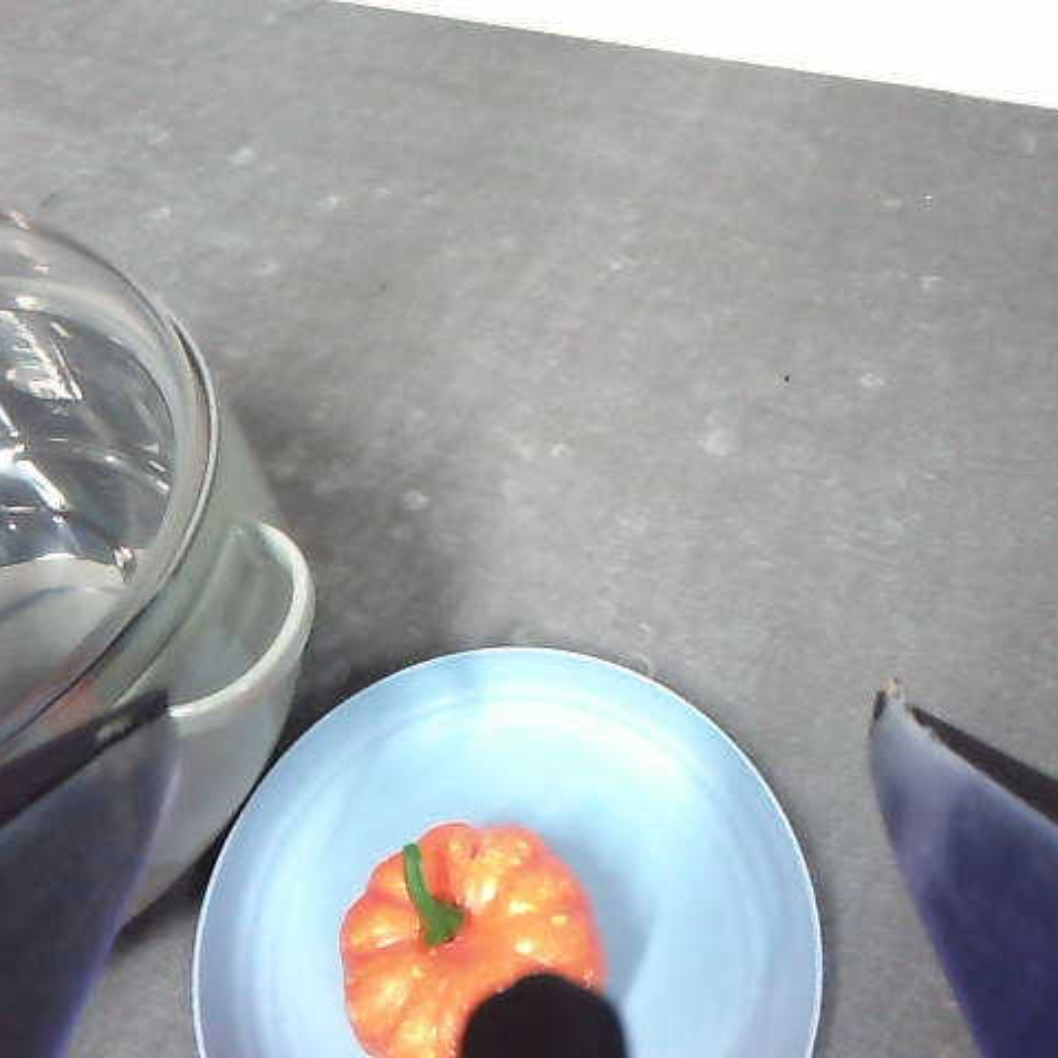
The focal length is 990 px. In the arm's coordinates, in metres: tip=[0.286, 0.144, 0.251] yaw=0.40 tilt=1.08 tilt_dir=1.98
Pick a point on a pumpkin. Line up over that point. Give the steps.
Pumpkin: at (468, 937)
Going straight down, the gripper lands: below the image
Gap right in the image ≈ -0.017 m
Gap up in the image ≈ 0.030 m
Image right, in the arm's axes = (cos(yaw), sin(yaw)) = (cos(0.40), sin(0.40)) = (0.921, 0.389)
Image up, in the arm's axes = (-sin(yaw), cos(yaw)) = (-0.389, 0.921)
Move = gap right × image right + gap up × image up = -0.017 × (0.921, 0.389) + 0.030 × (-0.389, 0.921) = (-0.027, 0.021) m
Target = tip + move = (0.286, 0.144) + (-0.027, 0.021) = (0.259, 0.165) m
Distance to move = √((-0.027)² + 0.021²) = 0.034 m
Already lined up (within 0.02 m)? 0.034 ≥ 0.02, so no
